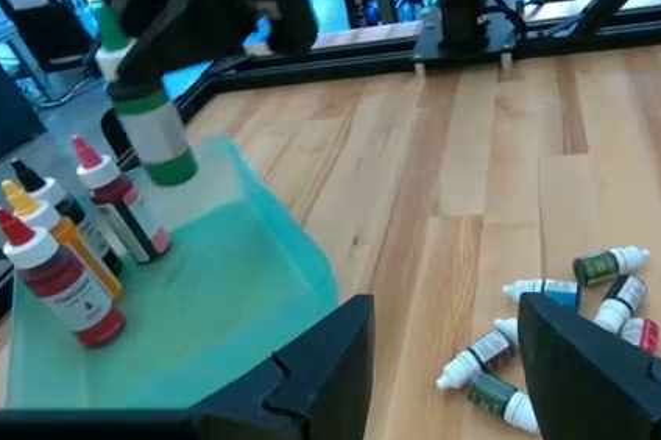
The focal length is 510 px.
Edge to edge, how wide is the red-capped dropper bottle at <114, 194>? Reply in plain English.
Something like 3.1 centimetres.
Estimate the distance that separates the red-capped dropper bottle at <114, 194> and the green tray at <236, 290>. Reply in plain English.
approx 12.6 centimetres
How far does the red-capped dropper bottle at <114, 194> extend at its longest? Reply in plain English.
Around 11.6 centimetres long.
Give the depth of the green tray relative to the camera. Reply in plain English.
39.5 centimetres.
